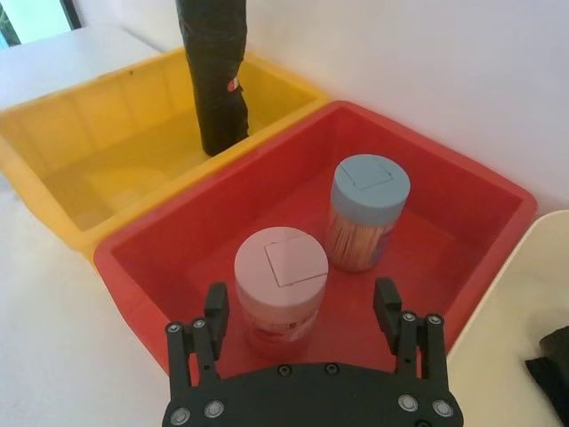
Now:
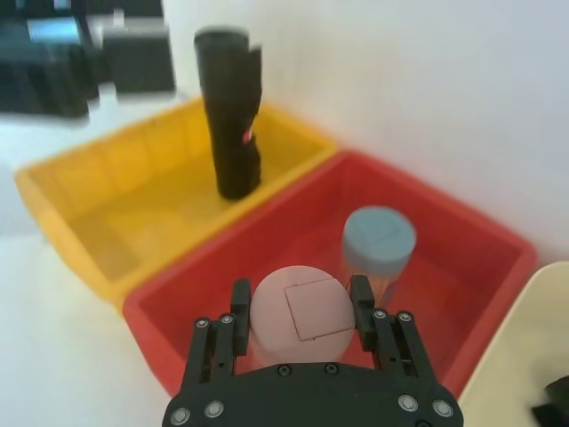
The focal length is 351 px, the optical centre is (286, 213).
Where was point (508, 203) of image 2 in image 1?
[506, 152]
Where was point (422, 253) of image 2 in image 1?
[416, 209]
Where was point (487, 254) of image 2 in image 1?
[484, 207]
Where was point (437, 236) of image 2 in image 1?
[432, 190]
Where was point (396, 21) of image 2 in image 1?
out of view
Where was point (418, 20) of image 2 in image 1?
out of view
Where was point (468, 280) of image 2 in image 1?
[463, 236]
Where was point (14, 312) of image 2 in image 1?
out of view
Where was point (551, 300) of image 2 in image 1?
[550, 251]
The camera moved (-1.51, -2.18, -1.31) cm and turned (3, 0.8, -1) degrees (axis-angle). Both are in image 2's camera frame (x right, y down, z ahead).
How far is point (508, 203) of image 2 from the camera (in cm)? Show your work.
In image 1: (506, 152)
Lens distortion: small
With the camera's turn undone = (506, 152) rotated by (-3, -0.8, 1) degrees = (499, 175)
Parallax in y = 175 − 203 = -28 px
Pixels from centre = 175 − 213 = -38 px
Depth = (focal length × move down − pixels from centre × move ahead) ÷ parallax = (351 × (-2.18) − (-38) × (-1.31)) ÷ (-28) = (-765.18 − 49.78) ÷ (-28) = -814.96 ÷ (-28) = 29.1 cm
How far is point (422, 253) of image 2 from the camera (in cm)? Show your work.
In image 1: (416, 209)
Lens distortion: small
With the camera's turn undone = (416, 209) rotated by (-3, -0.8, 1) degrees = (410, 230)
Parallax in y = 230 − 253 = -23 px
Pixels from centre = 230 − 213 = 17 px
Depth = (focal length × move down − pixels from centre × move ahead) ÷ parallax = (351 × (-2.18) − 17 × (-1.31)) ÷ (-23) = (-765.18 − (-22.27)) ÷ (-23) = -742.91 ÷ (-23) = 32.3 cm
